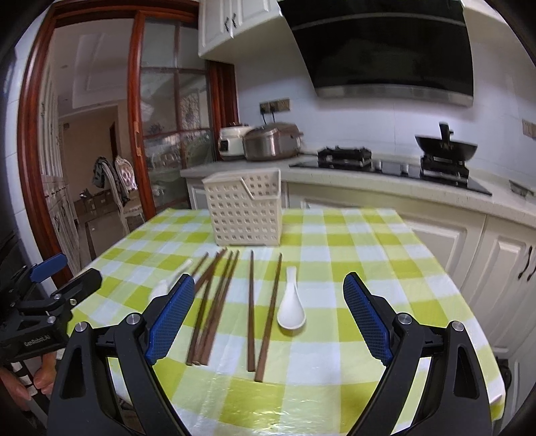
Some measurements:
Were the wok exchanged with an item placed at the very middle of the picture, in which direction, right or left, would the wok be carried?
1: left 2: right
1
To put the wok dead centre, is aiming the camera a bit more to the left the correct fix?
1: yes 2: no
2
